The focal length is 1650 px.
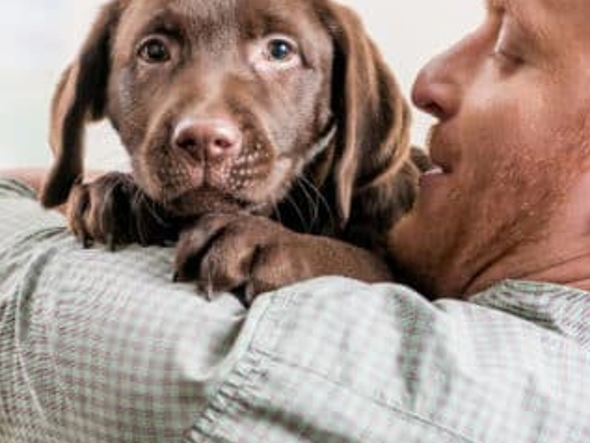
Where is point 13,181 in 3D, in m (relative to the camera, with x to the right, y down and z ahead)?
(-0.21, -0.03, 1.29)

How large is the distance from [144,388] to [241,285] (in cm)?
15

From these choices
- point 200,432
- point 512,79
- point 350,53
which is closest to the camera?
point 200,432

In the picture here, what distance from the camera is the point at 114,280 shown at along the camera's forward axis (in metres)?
1.03

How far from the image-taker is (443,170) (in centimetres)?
122

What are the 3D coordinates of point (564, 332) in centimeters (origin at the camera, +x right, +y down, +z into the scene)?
(18, 7, 110)

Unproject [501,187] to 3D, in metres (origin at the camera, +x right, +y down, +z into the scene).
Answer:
(0.15, -0.02, 1.18)

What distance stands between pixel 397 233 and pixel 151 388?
398mm

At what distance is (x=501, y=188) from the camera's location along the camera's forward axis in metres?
1.18

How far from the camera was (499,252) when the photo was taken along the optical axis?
1216 millimetres

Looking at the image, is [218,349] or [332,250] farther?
[332,250]

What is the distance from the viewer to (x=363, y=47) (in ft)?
4.65

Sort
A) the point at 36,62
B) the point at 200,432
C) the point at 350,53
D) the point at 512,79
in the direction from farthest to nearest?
1. the point at 36,62
2. the point at 350,53
3. the point at 512,79
4. the point at 200,432

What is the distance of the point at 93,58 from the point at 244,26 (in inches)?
5.6

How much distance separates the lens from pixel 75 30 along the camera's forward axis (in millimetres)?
4156

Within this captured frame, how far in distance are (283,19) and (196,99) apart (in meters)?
0.13

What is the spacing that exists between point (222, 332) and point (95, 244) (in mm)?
169

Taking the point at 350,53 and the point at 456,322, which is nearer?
the point at 456,322

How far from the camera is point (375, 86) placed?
55.9 inches

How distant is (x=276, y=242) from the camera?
1153 millimetres

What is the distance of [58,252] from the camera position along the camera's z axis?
1067 millimetres

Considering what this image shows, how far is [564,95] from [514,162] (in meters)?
0.06
